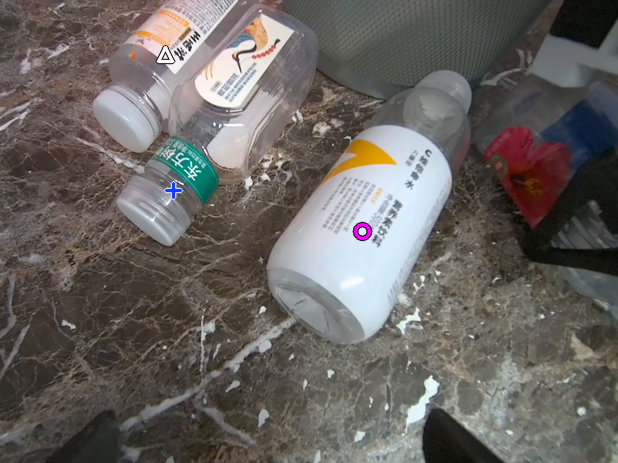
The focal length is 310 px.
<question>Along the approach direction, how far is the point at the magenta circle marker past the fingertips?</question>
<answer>0.069 m</answer>
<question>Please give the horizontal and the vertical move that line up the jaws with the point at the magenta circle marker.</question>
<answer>0.044 m to the right; 0.031 m up</answer>
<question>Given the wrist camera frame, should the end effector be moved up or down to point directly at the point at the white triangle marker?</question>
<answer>up</answer>
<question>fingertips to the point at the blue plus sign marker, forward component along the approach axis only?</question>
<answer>0.110 m</answer>
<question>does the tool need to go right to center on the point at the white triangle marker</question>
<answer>no</answer>
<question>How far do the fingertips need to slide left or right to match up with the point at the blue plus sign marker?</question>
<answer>0.052 m to the left</answer>
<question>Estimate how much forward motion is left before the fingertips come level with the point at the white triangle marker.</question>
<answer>0.167 m</answer>
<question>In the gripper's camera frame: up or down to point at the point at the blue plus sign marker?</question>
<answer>up</answer>
